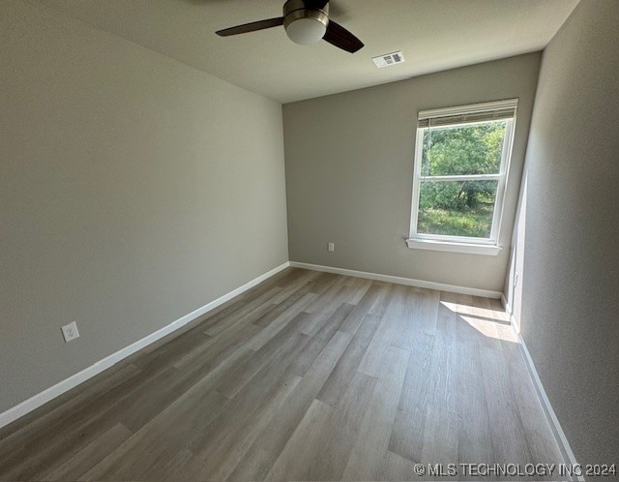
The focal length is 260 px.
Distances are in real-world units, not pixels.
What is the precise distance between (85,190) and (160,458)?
1677 mm

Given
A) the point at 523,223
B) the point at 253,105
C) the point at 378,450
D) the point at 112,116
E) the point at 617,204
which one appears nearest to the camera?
the point at 617,204

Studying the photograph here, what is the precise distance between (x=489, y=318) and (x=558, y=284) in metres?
1.10

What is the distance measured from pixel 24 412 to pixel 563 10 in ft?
13.6

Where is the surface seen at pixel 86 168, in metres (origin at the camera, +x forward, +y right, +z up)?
(1.72, -1.49, 0.48)

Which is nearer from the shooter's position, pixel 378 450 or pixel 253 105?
pixel 378 450

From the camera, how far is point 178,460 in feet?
4.21

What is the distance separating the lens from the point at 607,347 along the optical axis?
1.03m

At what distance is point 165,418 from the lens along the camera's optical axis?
59.7 inches

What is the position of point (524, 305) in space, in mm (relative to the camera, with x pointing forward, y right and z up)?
(2059, 1721, -515)

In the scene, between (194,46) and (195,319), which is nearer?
(194,46)

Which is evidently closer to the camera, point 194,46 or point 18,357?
point 18,357

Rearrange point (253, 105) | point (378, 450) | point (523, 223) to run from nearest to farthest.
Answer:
point (378, 450), point (523, 223), point (253, 105)

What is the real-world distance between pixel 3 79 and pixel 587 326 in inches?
125

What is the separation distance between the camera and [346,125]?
319 cm

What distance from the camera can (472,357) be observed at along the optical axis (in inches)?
76.9

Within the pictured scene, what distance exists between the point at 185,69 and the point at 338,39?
1.50 m

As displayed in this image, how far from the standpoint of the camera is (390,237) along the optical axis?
324 centimetres

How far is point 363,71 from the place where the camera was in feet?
8.20

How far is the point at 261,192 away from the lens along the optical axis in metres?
3.34

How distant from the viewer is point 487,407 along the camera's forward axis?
5.02 ft

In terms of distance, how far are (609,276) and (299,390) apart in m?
1.67

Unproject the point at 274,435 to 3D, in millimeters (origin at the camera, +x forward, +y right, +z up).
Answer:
(1399, -192, -1055)
